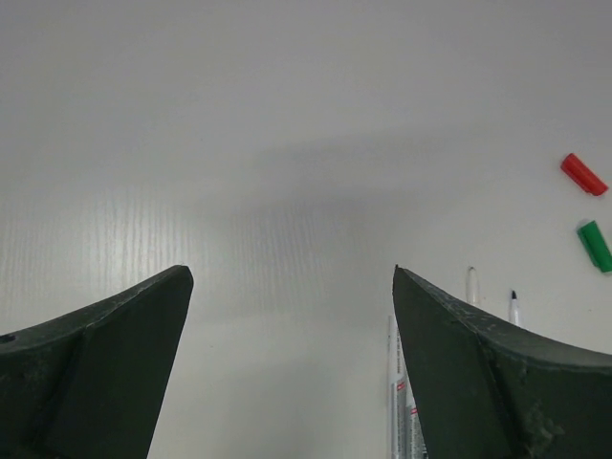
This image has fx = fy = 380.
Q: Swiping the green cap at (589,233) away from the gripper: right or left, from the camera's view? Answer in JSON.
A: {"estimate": "right"}
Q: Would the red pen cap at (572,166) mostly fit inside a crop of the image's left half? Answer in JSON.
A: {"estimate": "no"}
